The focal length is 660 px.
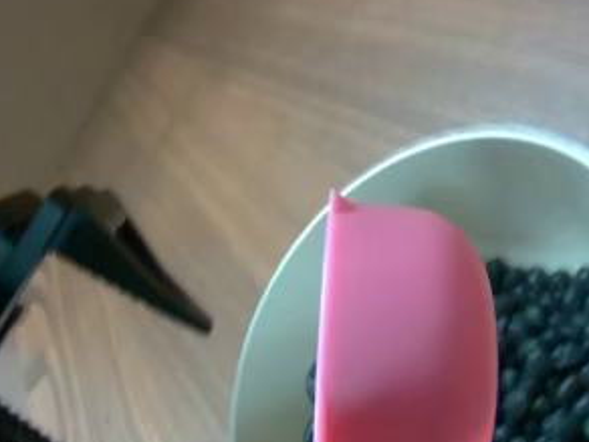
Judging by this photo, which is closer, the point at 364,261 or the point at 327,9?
the point at 364,261

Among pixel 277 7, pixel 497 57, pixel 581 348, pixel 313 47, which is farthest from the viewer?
pixel 277 7

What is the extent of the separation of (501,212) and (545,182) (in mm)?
31

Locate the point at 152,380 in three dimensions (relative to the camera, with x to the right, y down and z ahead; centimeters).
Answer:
(-10.9, 12.4, 50.6)

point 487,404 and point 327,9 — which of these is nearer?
point 487,404

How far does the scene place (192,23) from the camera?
773 mm

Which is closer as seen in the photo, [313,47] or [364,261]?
[364,261]

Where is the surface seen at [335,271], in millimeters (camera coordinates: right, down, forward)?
(8, 10, 124)

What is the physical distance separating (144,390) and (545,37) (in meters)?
0.376

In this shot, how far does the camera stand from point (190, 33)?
0.757m

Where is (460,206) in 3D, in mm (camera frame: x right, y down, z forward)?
(66, -5, 255)

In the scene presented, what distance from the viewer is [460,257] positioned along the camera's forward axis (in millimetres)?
132

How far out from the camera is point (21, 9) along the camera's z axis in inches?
31.94

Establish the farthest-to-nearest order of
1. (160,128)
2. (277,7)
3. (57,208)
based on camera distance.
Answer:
1. (160,128)
2. (277,7)
3. (57,208)

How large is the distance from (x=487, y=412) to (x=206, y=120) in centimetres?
53.6

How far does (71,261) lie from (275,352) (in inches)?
3.45

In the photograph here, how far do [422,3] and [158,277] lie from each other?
290mm

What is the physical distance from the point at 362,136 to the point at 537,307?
0.231 m

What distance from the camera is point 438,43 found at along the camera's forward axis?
429 mm

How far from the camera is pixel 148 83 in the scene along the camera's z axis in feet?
2.587

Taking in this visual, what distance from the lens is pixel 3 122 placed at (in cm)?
85.4

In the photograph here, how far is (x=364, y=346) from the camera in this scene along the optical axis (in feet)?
0.391

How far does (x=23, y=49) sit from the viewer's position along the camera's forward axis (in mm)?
829
